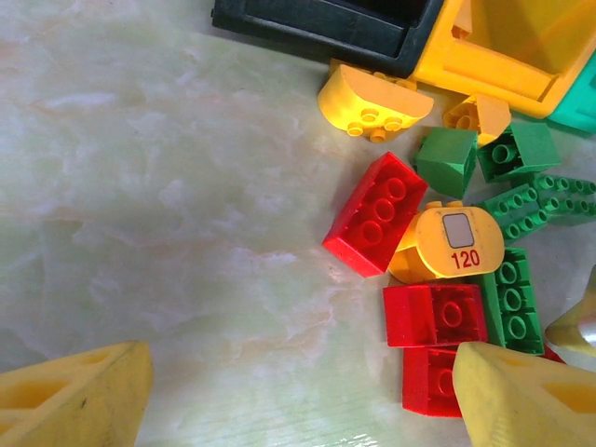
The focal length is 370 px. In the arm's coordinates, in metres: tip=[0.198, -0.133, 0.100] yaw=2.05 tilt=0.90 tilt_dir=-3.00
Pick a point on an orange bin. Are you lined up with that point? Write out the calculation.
Orange bin: at (518, 51)
Where the gripper would land, going straight down: (231, 340)
Offset right in the image ≈ 0.201 m
Offset up in the image ≈ 0.217 m
Image right, in the arm's axes = (cos(yaw), sin(yaw)) = (cos(2.05), sin(2.05)) = (-0.461, 0.887)
Image up, in the arm's axes = (-sin(yaw), cos(yaw)) = (-0.887, -0.461)
Move = offset right × image right + offset up × image up = 0.201 × (-0.461, 0.887) + 0.217 × (-0.887, -0.461) = (-0.285, 0.078) m
Goal = tip + move = (0.198, -0.133) + (-0.285, 0.078) = (-0.087, -0.055) m
Length of the move = √((-0.285)² + 0.078²) = 0.295 m
Lined up (within 0.02 m)? 0.295 ≥ 0.02, so no
